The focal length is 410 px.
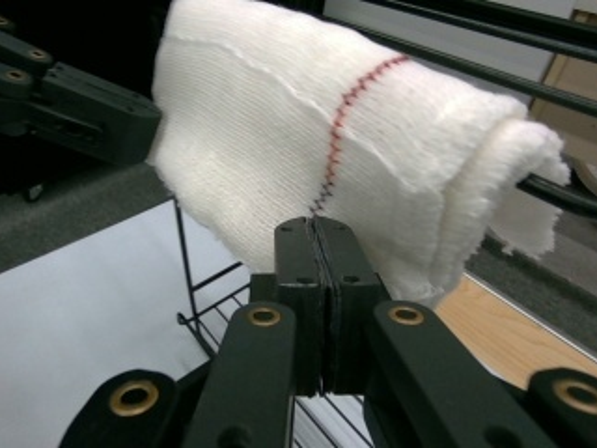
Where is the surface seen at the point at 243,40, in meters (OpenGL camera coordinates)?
(-0.017, 0.056, -0.121)

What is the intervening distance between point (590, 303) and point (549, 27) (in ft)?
2.628

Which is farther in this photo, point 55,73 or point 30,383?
point 30,383

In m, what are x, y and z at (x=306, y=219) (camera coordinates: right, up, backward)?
(0.002, 0.001, -0.113)

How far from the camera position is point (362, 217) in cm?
10.4

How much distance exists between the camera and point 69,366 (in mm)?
320

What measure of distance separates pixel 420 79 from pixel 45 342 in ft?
1.206

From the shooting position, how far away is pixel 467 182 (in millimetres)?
95

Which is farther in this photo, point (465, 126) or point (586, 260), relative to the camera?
point (586, 260)

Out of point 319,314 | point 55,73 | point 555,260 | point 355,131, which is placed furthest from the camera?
point 555,260

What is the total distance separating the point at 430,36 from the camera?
1286 millimetres

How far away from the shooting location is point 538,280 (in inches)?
49.10

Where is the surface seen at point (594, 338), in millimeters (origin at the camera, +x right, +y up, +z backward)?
(778, -303, -1113)

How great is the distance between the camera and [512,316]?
0.416 metres

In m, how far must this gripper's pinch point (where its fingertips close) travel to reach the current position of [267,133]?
0.038

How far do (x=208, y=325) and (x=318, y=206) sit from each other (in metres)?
0.277

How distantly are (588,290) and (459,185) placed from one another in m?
1.410

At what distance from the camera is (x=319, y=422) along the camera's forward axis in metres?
0.307

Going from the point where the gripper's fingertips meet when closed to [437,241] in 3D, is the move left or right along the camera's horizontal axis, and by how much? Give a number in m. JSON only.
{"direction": "right", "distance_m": 0.032}

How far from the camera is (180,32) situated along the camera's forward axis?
132 millimetres

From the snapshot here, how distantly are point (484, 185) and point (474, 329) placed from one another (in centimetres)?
35.0

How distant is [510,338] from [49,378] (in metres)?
0.409

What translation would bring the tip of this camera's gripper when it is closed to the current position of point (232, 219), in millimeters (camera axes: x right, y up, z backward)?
(-24, 10, -19)

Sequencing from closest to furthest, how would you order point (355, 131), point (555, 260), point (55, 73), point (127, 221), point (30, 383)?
point (355, 131) → point (55, 73) → point (30, 383) → point (127, 221) → point (555, 260)

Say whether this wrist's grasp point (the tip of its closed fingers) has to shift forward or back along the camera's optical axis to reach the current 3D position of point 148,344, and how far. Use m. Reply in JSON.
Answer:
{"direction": "forward", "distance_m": 0.230}

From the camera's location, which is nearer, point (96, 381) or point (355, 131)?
point (355, 131)

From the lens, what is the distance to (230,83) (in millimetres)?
125
